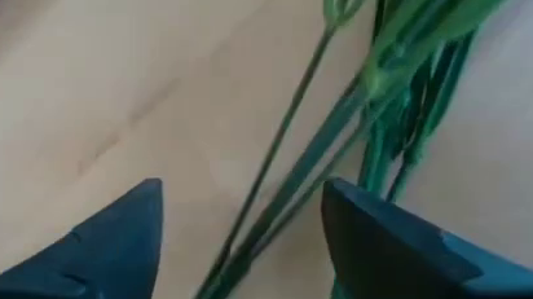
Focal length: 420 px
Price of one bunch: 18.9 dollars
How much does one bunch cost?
One bunch costs 18.9 dollars.
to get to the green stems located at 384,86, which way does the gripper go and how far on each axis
right by 37 millimetres; up by 25 millimetres; forward by 15 millimetres
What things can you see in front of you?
I can see some long green stems, a pale tan surface, and two dark gripper fingers.
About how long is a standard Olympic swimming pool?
A standard Olympic swimming pool is 50 metres long.
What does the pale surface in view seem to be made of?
It seems to be made of light-coloured wood or a wood-like material.
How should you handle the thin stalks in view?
I should grip them gently so the thin stalks don't get bent or crushed.
